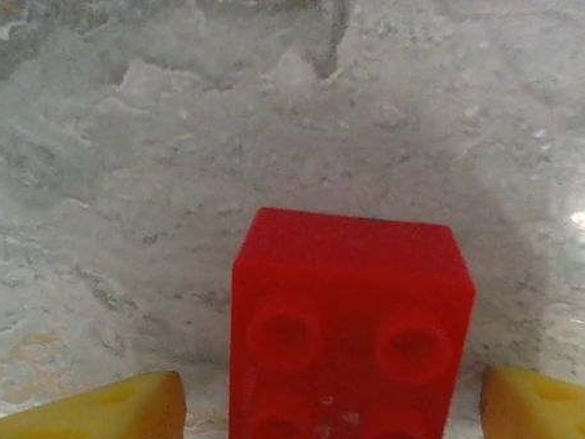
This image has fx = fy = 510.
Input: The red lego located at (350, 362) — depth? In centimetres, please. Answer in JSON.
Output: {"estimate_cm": 6.9}
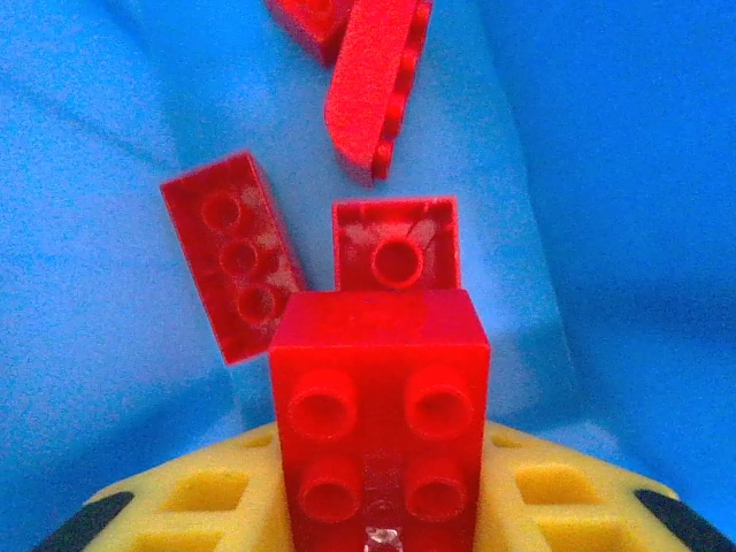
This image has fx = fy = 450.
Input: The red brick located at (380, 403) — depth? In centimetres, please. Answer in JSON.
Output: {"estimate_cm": 6.8}
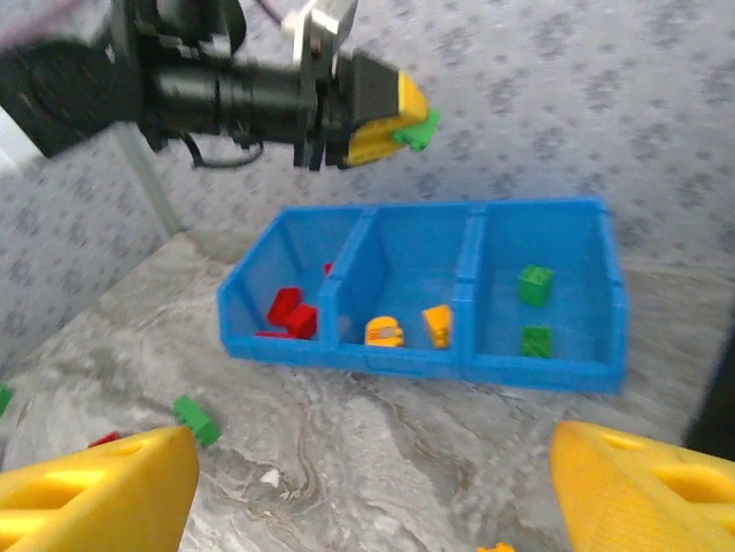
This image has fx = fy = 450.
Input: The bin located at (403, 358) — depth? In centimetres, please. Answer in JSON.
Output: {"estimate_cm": 49.5}
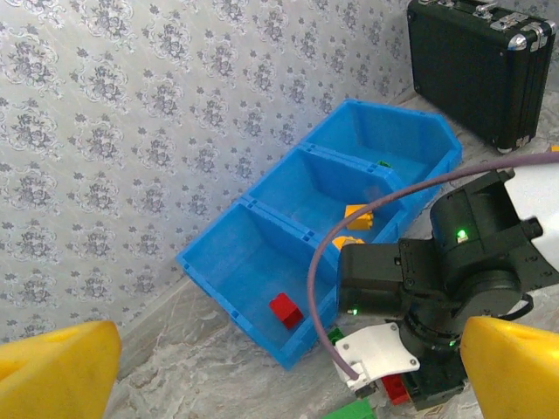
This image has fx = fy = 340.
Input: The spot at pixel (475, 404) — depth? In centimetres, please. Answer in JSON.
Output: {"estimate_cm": 38.7}
